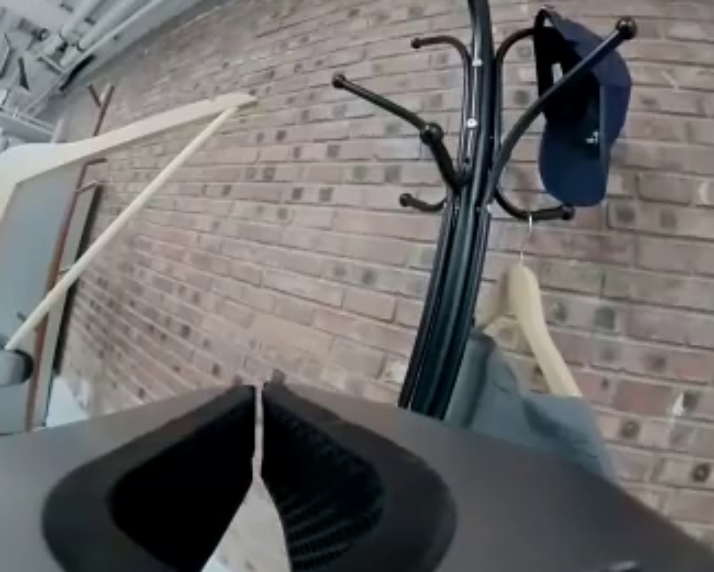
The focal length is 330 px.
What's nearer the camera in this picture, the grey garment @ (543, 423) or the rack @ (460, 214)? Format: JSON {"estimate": "grey garment"}
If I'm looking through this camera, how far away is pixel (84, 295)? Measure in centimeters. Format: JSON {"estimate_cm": 130.4}
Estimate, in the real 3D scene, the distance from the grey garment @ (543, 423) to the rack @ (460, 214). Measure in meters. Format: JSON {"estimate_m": 0.232}
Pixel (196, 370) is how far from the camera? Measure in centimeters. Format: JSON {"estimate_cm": 92.9}
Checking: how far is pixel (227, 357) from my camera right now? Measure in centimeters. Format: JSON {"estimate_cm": 88.6}
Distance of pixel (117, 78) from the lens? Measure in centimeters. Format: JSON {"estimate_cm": 155.4}
